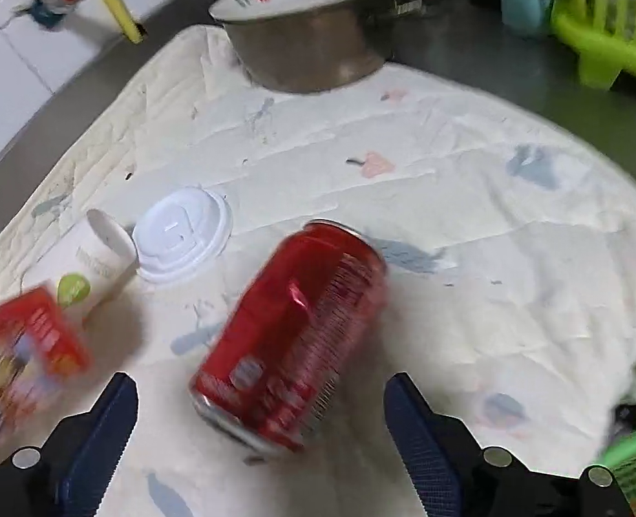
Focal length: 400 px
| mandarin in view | NO |
| dented red soda can position in the image | [289, 339] |
| Euclidean the point at [94, 84]–the point at [367, 190] | 0.33 m |
| the point at [399, 457] depth (from camera) | 0.18 m |
